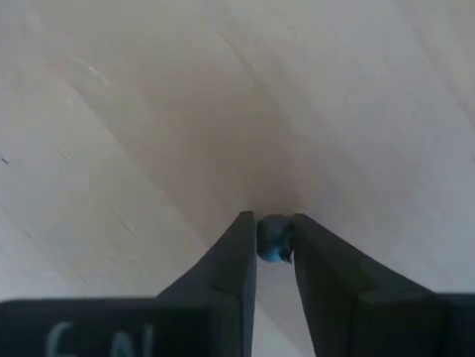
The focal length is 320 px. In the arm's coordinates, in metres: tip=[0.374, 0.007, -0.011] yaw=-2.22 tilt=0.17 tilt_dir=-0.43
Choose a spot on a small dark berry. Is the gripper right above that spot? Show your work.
Small dark berry: pixel (274, 238)
Where the gripper would land: (277, 231)
Offset right in the image ≈ -0.001 m
Offset up in the image ≈ 0.002 m
Image right, in the arm's axes = (cos(yaw), sin(yaw)) = (cos(-2.22), sin(-2.22)) = (-0.605, -0.797)
Image up, in the arm's axes = (-sin(yaw), cos(yaw)) = (0.797, -0.605)
Move = offset right × image right + offset up × image up = -0.001 × (-0.605, -0.797) + 0.002 × (0.797, -0.605) = (0.002, 0.000) m
New position = tip + move = (0.374, 0.007) + (0.002, 0.000) = (0.376, 0.007) m
Distance to move = √(0.002² + 0.000²) = 0.002 m
Lined up (within 0.02 m)? 0.002 < 0.02, so yes
